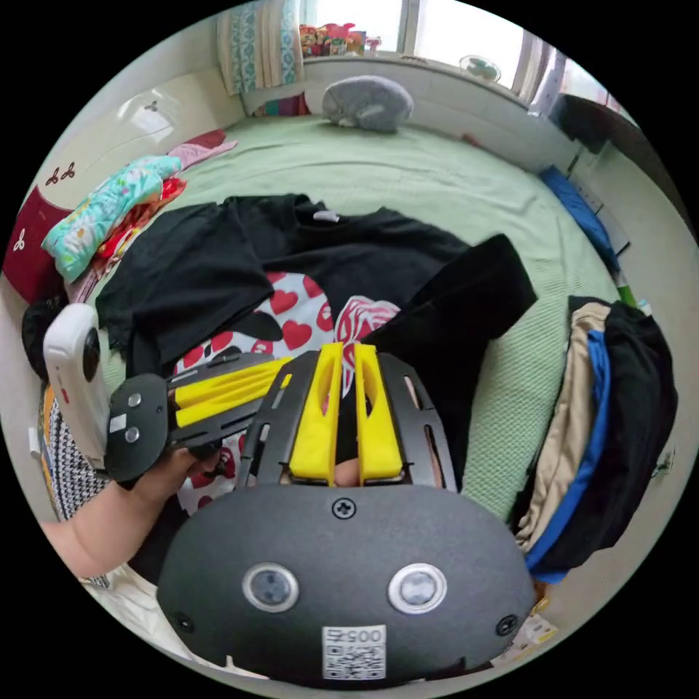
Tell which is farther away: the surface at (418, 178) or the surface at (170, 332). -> The surface at (418, 178)
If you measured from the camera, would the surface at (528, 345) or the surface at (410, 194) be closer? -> The surface at (528, 345)
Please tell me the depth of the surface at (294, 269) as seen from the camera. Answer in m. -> 0.265 metres
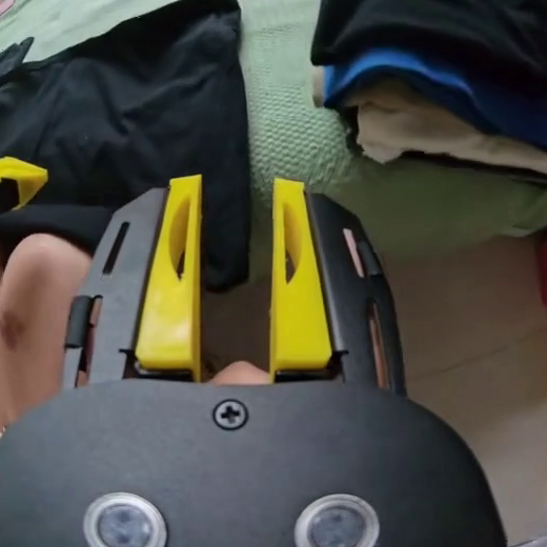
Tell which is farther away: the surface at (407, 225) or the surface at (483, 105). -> The surface at (407, 225)
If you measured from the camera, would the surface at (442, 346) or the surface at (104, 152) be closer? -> The surface at (104, 152)
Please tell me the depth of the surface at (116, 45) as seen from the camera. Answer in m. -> 0.289 metres
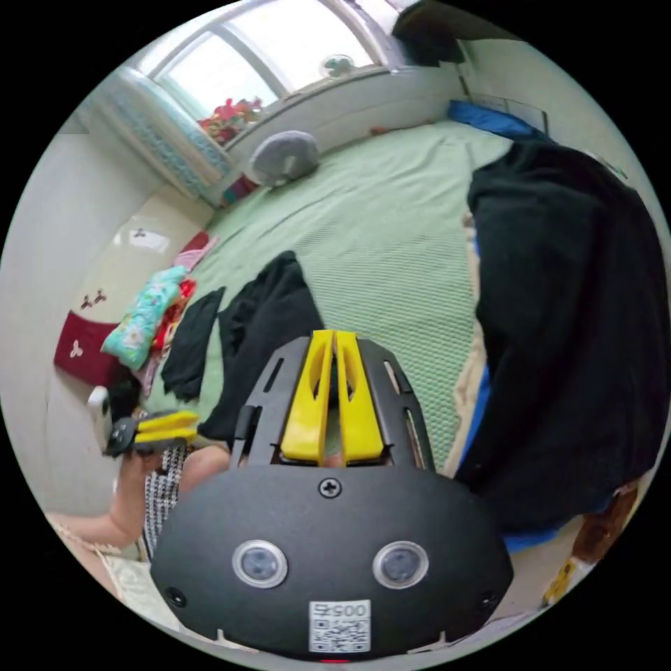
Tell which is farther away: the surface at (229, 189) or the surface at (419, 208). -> The surface at (229, 189)
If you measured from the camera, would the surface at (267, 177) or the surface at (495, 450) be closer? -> The surface at (495, 450)
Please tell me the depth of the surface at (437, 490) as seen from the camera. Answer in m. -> 0.042 metres
